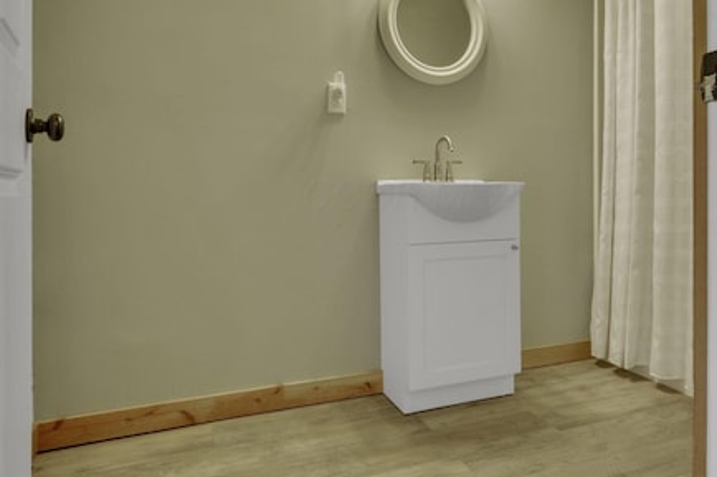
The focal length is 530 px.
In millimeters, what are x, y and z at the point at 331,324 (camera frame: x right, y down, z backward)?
(-103, 348, -2235)

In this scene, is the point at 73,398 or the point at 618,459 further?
the point at 73,398

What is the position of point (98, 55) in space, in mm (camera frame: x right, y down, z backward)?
(-903, -647, -1899)

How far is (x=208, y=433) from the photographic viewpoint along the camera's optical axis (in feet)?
6.60

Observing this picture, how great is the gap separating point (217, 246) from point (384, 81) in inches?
37.9

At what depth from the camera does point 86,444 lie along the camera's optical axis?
197 centimetres

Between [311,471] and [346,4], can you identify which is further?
[346,4]

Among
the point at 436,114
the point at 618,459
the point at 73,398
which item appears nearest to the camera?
the point at 618,459

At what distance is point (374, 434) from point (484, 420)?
419 mm

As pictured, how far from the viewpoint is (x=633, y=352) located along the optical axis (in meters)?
2.33

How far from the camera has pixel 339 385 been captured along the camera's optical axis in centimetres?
224

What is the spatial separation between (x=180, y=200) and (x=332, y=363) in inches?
34.9

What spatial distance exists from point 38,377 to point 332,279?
1.05 meters

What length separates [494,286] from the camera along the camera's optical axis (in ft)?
6.94

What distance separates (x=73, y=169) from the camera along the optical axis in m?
1.91

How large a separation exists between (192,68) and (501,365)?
1666 mm

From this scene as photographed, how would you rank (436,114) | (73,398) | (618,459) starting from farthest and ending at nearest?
(436,114) > (73,398) > (618,459)

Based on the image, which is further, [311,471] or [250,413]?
[250,413]

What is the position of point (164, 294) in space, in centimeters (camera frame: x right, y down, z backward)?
(-70, 20, -204)

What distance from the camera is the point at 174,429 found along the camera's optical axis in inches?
80.9

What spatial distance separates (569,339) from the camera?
2614 millimetres

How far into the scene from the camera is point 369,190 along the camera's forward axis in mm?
2239

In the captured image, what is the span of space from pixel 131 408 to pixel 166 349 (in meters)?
0.22
